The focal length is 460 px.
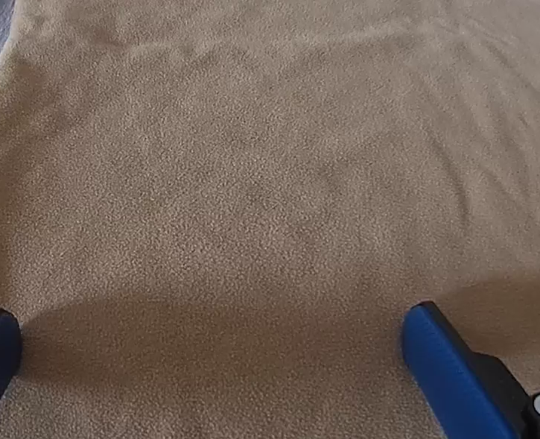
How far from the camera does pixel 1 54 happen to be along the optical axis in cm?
14.7

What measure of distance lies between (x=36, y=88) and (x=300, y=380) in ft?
0.41

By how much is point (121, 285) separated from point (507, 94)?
0.17 meters

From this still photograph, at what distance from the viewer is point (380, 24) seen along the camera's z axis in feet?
0.59

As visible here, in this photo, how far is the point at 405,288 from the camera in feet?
0.41

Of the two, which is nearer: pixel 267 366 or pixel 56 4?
pixel 267 366

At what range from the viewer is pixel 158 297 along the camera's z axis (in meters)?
0.12

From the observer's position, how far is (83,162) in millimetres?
131

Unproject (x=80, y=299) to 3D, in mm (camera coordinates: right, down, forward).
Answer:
(-49, 22, 112)

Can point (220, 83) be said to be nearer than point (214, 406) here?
No

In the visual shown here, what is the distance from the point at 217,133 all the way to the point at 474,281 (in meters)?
0.09

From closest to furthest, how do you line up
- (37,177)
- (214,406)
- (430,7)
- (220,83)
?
(214,406) → (37,177) → (220,83) → (430,7)

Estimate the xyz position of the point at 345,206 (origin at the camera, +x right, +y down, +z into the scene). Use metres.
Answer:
(0.023, -0.004, 0.136)

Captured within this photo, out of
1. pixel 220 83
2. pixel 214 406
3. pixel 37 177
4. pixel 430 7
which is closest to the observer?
pixel 214 406

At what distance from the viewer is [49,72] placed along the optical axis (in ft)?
0.47

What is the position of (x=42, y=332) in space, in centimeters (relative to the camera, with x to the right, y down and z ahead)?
(-5.8, 3.0, 10.6)

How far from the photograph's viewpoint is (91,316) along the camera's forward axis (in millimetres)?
111

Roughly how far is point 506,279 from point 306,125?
0.08 meters

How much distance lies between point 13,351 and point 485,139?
0.548 ft

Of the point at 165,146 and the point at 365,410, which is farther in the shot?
the point at 165,146

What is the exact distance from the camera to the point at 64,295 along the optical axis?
11.2 centimetres

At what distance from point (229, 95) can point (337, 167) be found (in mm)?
44

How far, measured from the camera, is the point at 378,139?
15.0cm
